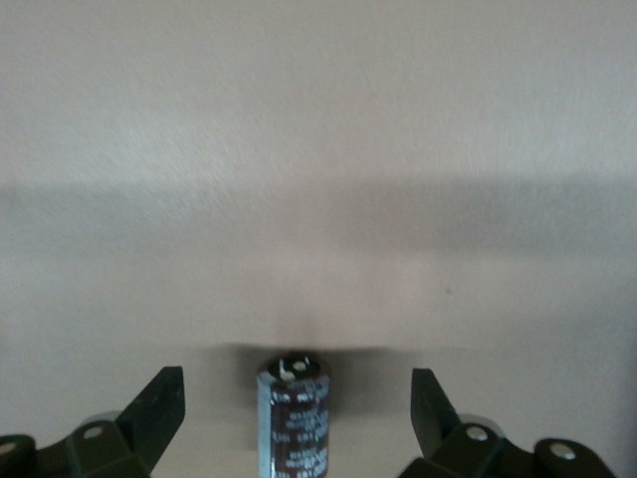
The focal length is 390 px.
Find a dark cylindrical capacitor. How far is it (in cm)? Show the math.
Location: (295, 413)
Endpoints: (258, 414), (328, 414)
Apparent span = 328 - 258 = 70 px
True span ~ 2.8 cm
Depth = focal length * true span / apparent span = 390 * 2.8 / 70 = 15.6 cm
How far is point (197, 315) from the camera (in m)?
0.173
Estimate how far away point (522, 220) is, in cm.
15.8
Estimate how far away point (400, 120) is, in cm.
15.5
